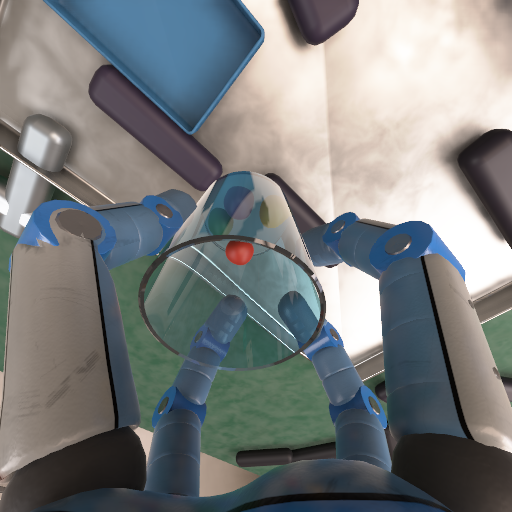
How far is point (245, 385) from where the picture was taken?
0.78m

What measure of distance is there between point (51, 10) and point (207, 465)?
3125 mm

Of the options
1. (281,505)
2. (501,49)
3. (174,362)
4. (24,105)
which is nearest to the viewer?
(281,505)

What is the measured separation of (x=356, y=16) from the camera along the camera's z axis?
1.087 ft

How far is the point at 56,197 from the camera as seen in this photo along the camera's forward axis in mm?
475

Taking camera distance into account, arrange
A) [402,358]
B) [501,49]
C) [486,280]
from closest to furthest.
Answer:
1. [402,358]
2. [501,49]
3. [486,280]

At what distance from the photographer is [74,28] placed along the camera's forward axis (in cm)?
31.6

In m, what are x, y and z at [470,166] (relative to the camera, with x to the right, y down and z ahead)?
(0.322, -0.134, 0.387)

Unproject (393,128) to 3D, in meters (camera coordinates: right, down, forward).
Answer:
(0.212, -0.197, 0.398)

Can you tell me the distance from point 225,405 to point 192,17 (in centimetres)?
94.2

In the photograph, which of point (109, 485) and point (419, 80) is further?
point (419, 80)

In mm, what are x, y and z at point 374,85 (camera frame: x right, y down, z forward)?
(170, -244, 370)

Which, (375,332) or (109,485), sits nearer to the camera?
(109,485)

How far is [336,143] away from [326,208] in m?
0.11

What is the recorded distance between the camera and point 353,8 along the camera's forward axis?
294 mm

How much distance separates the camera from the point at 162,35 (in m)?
0.34

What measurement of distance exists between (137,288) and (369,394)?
56.9 cm

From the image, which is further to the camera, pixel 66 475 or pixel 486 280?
pixel 486 280

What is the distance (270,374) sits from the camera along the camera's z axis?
2.452ft

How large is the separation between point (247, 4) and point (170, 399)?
43.8 centimetres

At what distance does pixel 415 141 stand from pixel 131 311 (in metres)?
0.67

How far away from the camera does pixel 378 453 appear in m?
0.09

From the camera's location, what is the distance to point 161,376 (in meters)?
0.76
